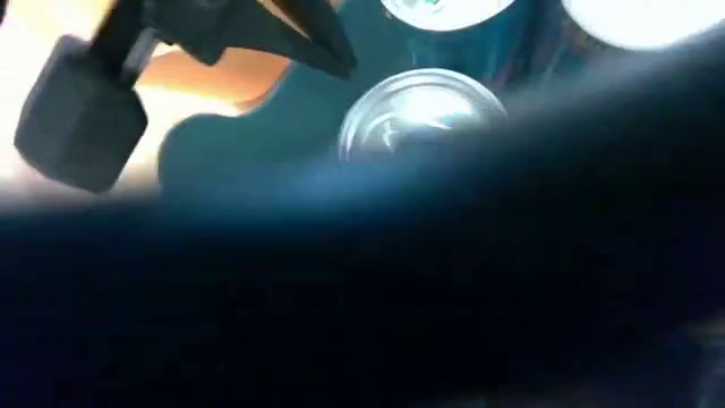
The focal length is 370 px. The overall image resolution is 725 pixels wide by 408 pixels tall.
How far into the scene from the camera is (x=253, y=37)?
141 millimetres

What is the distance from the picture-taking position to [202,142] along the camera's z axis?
7.24 inches

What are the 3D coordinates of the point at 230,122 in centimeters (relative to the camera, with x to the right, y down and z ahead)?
(-6.7, -4.1, 19.1)

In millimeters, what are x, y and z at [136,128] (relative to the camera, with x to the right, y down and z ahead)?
(-83, -27, 136)

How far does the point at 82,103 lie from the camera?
4.70 inches

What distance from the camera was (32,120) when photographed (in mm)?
118

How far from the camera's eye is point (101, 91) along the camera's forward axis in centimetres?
12.1

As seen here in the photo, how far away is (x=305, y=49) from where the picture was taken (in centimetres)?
16.0

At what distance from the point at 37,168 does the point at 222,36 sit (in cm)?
7.6

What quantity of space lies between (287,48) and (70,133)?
84 mm

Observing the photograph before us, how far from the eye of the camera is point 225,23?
131 mm

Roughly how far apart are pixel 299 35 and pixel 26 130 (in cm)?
10.2

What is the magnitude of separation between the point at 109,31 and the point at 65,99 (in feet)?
0.09

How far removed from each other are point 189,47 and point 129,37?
0.02 meters

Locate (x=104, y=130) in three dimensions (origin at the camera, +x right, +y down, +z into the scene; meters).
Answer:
(-0.089, -0.025, 0.128)

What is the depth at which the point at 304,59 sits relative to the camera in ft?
0.54

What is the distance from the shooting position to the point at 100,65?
0.415ft
